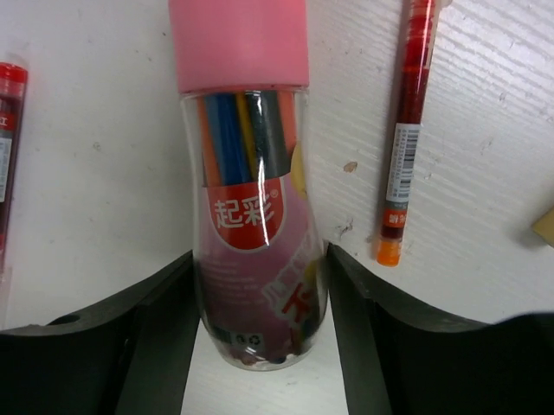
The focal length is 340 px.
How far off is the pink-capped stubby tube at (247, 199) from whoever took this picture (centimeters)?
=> It's 10.8 cm away.
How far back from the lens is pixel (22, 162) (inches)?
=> Pixel (22, 162) sits about 5.8 in away.
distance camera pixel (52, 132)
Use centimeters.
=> The camera is 14.3 cm from pixel (52, 132).
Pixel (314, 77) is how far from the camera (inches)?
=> 5.1 in.
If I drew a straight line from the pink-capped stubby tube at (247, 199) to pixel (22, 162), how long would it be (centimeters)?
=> That's roughly 11.1 cm.
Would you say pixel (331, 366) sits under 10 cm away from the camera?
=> No
